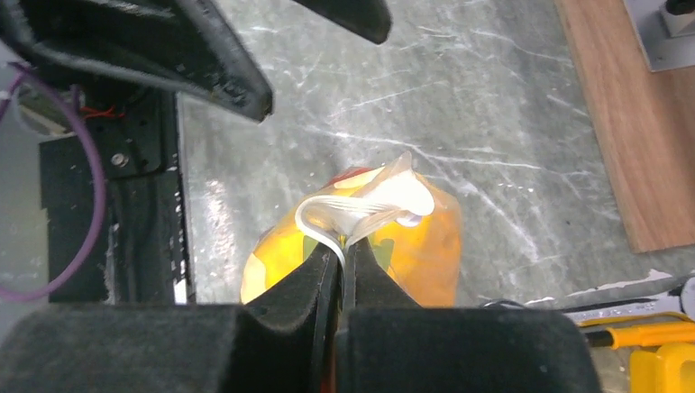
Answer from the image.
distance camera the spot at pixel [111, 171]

Around 0.368 metres

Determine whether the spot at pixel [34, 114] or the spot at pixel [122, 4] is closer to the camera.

The spot at pixel [122, 4]

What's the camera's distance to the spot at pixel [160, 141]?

Around 0.373 metres

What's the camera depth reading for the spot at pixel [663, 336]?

Around 0.323 metres

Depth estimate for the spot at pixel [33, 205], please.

Around 0.365 metres

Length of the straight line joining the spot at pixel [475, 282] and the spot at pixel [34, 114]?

Around 0.445 metres

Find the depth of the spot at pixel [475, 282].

Around 0.350 metres

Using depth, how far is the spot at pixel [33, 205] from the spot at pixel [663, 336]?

Around 0.571 metres

